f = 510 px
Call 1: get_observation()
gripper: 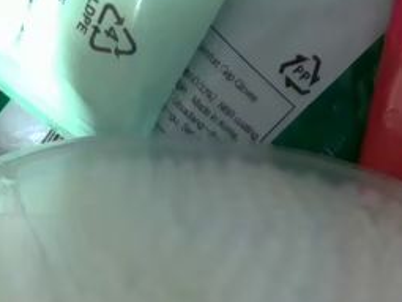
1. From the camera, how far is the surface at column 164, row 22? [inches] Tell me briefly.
3.7 in or so.
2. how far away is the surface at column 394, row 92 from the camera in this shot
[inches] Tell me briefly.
Depth: 3.8 in.
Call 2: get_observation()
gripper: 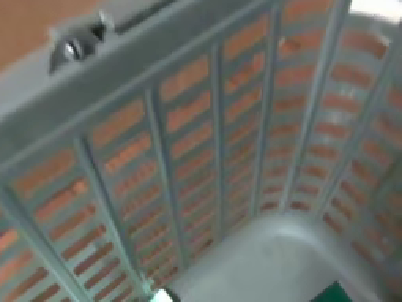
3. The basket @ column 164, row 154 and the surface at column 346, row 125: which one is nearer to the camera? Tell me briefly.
The basket @ column 164, row 154 is the nearer one.
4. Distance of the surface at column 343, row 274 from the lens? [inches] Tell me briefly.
About 15.2 in from the camera.
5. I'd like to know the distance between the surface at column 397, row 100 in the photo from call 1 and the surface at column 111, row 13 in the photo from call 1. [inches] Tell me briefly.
~2.1 in
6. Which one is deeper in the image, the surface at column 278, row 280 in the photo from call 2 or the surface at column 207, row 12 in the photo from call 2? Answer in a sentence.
The surface at column 278, row 280 in the photo from call 2 is deeper.
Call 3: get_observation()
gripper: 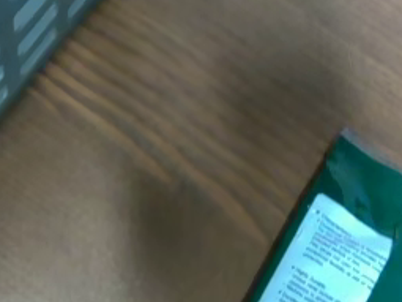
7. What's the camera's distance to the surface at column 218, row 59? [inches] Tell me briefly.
It's about 12.4 in away.
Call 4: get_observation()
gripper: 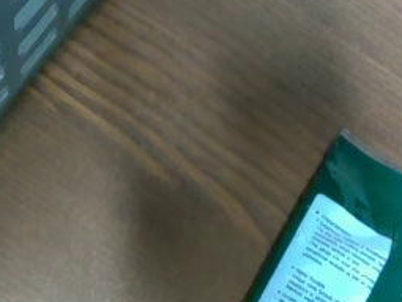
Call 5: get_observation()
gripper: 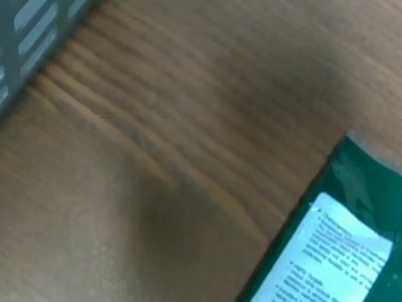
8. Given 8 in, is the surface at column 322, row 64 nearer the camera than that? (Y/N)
N
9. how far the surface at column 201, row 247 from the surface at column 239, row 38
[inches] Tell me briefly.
Somewhere around 5.1 in.
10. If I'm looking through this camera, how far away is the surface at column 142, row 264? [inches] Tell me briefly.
The surface at column 142, row 264 sits about 10.5 in away.
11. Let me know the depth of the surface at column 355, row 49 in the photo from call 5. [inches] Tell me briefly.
13.1 in.
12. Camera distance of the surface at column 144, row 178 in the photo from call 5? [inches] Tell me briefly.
The depth is 11.1 in.
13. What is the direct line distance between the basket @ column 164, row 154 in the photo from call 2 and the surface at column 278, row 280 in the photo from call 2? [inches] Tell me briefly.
Roughly 7.1 in.
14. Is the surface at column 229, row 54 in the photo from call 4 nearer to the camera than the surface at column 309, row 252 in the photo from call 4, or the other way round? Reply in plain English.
Looks like the surface at column 309, row 252 in the photo from call 4.
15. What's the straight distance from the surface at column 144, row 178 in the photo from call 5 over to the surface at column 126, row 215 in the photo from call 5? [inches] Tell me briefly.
Around 0.9 in.
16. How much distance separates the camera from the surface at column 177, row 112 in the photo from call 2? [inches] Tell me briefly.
Somewhere near 9.2 in.
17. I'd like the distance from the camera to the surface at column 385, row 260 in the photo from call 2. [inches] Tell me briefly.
14.1 in, roughly.
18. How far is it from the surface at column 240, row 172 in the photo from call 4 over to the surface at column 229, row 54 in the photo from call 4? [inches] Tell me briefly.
It comes to 2.9 in.
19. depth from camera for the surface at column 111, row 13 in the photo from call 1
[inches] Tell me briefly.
Its depth is about 3.7 in.
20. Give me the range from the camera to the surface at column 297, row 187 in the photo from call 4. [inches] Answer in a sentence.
The camera is 11.7 in from the surface at column 297, row 187 in the photo from call 4.
